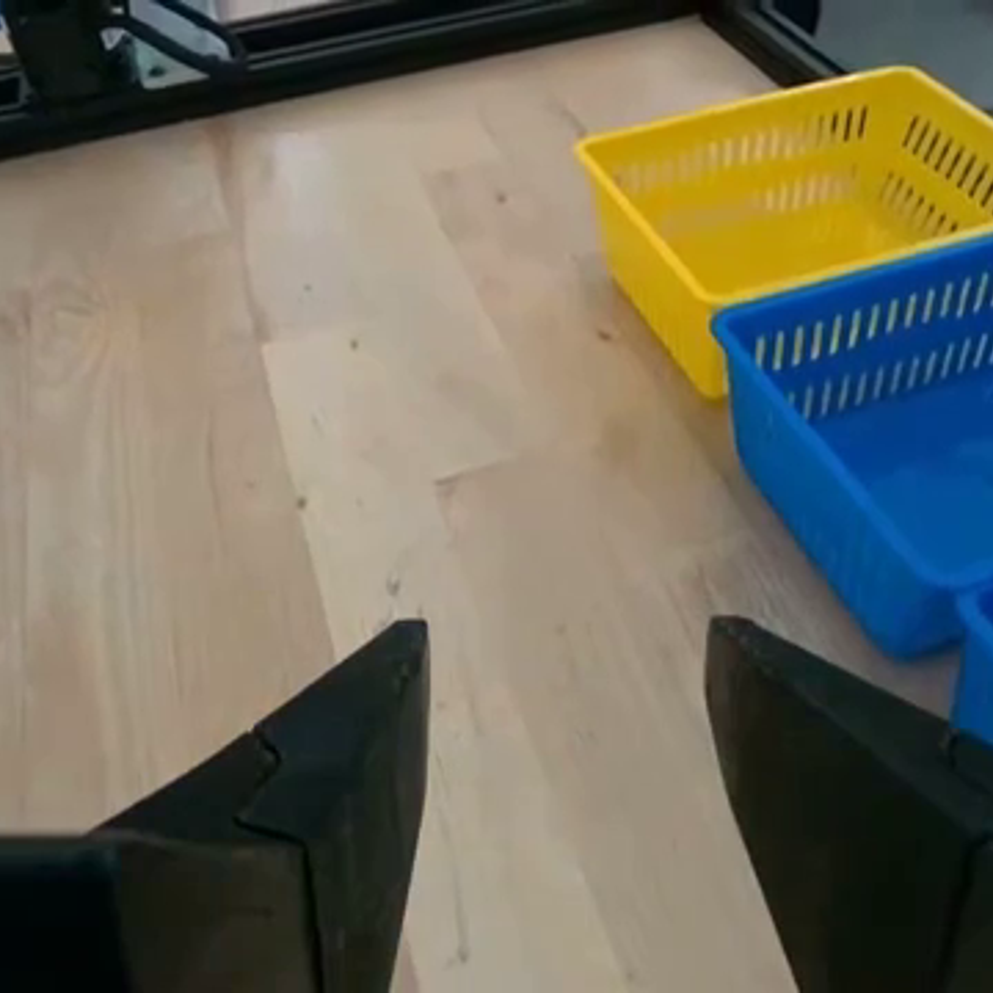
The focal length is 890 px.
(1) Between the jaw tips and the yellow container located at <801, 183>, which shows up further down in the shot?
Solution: the jaw tips
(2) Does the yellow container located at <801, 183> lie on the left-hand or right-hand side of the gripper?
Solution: right
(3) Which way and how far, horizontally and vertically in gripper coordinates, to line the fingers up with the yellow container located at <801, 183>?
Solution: right: 12.8 centimetres and up: 5.0 centimetres
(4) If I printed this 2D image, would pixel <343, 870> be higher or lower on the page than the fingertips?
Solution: lower
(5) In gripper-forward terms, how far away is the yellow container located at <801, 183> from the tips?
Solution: ~31.0 centimetres
